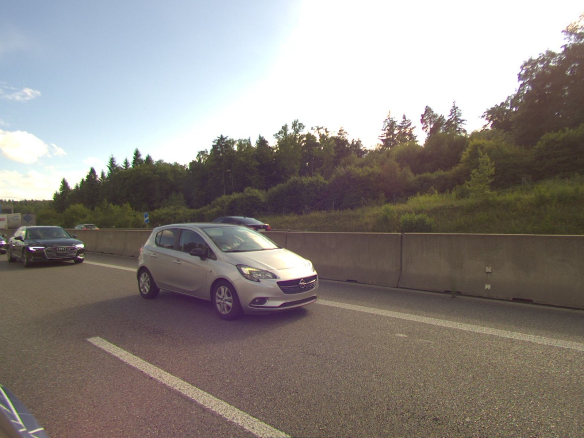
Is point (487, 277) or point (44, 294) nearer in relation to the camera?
point (487, 277)

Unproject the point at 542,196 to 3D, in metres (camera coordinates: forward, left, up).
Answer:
(25.68, -17.77, 1.52)

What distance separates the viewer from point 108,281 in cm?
951

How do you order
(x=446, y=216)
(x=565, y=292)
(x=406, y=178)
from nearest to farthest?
1. (x=565, y=292)
2. (x=446, y=216)
3. (x=406, y=178)

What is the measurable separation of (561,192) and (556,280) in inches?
963

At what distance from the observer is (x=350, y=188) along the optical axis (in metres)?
44.2

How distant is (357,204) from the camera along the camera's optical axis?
43.0 meters

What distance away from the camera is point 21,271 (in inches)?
487

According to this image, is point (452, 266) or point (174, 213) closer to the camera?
point (452, 266)

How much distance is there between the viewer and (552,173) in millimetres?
32771

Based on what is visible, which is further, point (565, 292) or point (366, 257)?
point (366, 257)

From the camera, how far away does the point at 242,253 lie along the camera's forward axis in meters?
5.93

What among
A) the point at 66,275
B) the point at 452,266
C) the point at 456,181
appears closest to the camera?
the point at 452,266

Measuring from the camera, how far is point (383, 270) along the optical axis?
8270 millimetres

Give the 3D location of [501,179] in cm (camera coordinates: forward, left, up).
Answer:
(3440, -1991, 367)

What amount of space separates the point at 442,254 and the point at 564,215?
73.3 ft

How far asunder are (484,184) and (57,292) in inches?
1147

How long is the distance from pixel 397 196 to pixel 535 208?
689 inches

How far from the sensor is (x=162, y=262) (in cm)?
670

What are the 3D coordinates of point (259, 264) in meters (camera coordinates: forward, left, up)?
(5.60, 0.49, -0.68)

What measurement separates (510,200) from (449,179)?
10395 millimetres

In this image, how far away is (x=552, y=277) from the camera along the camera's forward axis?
243 inches

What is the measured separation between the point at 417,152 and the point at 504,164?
25.7 meters
